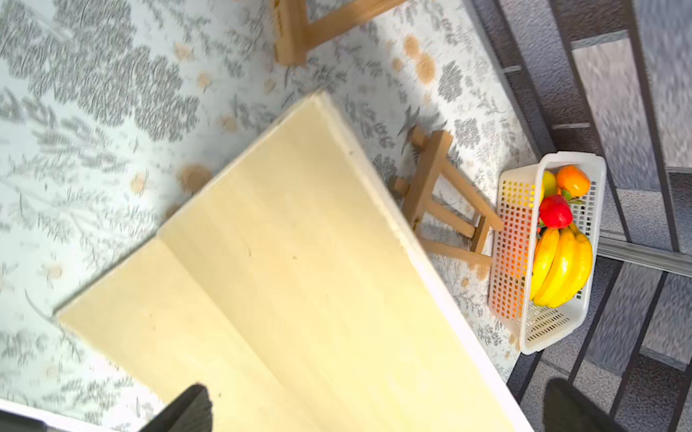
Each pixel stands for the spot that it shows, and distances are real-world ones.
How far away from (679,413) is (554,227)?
1.410 ft

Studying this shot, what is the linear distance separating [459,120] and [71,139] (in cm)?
52.2

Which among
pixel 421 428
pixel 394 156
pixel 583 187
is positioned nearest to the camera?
pixel 421 428

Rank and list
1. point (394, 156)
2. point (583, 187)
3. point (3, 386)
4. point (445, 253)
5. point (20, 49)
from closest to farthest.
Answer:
point (20, 49), point (3, 386), point (394, 156), point (445, 253), point (583, 187)

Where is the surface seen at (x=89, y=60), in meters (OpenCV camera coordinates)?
(-0.227, -0.130, 0.318)

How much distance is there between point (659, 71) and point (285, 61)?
1.801 ft

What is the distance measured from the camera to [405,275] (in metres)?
0.160

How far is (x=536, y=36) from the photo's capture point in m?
0.540

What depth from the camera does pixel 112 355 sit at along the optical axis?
36.6 centimetres

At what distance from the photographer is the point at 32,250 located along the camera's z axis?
12.75 inches

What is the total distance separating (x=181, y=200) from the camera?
0.377 meters

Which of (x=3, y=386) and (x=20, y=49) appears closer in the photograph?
(x=20, y=49)

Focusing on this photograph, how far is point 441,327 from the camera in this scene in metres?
0.167

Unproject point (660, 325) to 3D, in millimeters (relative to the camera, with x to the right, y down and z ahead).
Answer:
(706, 230, 720)

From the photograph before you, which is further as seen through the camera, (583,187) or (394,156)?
(583,187)

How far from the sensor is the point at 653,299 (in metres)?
0.753

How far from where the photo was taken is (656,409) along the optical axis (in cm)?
65.5

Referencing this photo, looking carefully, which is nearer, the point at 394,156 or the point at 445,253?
the point at 394,156

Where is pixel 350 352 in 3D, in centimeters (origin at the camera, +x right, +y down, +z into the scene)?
(0.4, 8.8, 24.2)

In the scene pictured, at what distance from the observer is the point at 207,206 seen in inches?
9.57

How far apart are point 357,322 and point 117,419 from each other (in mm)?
331

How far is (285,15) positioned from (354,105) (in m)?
0.150

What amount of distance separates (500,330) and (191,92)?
2.434ft
